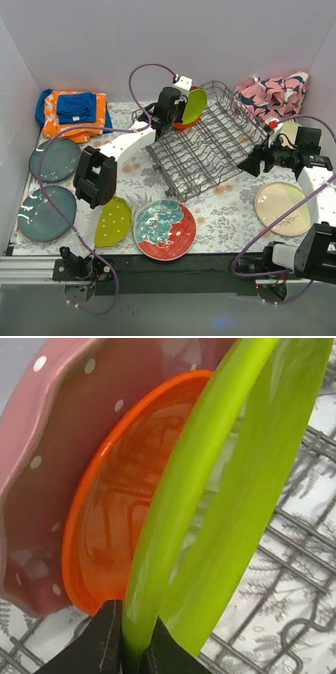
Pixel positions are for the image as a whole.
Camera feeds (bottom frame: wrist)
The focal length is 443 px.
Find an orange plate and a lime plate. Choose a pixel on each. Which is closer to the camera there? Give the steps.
Orange plate: pixel (121, 510), depth ≈ 23.3 cm
Lime plate: pixel (233, 478), depth ≈ 18.4 cm
Compare the depths: 18.4 < 23.3
Closer: lime plate
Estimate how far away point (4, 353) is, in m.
0.334
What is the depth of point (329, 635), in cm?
29.5
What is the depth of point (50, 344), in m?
0.152
